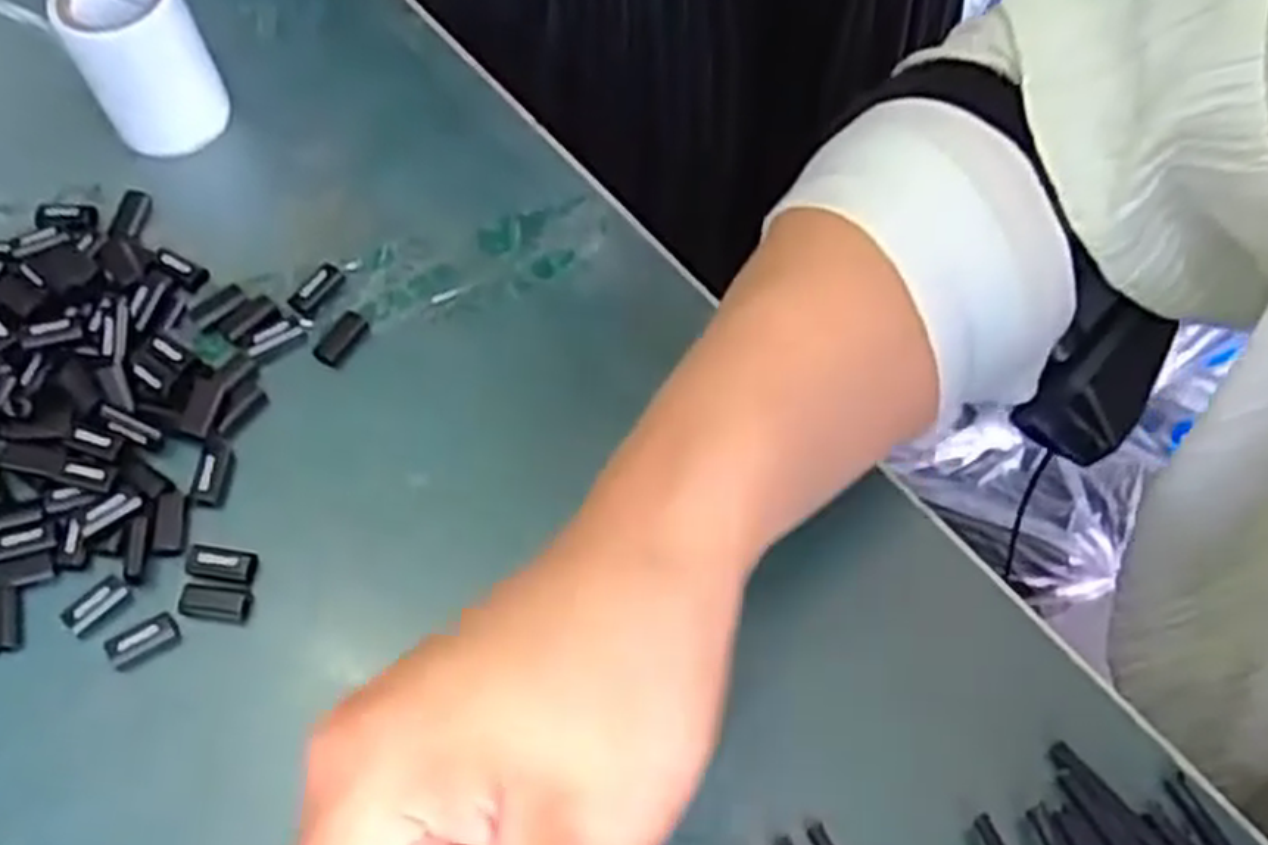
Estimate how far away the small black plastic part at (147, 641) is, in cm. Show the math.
Edge pixels: (107, 659), (178, 623)
True size ≈ 2.3 cm
Size in the image = √((178 − 107)² + (659 − 623)²) = 80 px
Focal length ≈ 1080 px
Depth = focal length × true size / size in the image = 1080 × 2.3 / 80 = 31.1 cm
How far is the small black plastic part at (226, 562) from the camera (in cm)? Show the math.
Edge pixels: (184, 560), (258, 569)
True size ≈ 2.2 cm
Size in the image = √((258 − 184)² + (569 − 560)²) = 75 px
Depth = focal length × true size / size in the image = 1080 × 2.2 / 75 = 31.7 cm
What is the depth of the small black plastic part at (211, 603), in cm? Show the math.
Edge pixels: (178, 599), (252, 606)
True size ≈ 2.2 cm
Size in the image = √((252 − 178)² + (606 − 599)²) = 74 px
Depth = focal length × true size / size in the image = 1080 × 2.2 / 74 = 32.1 cm
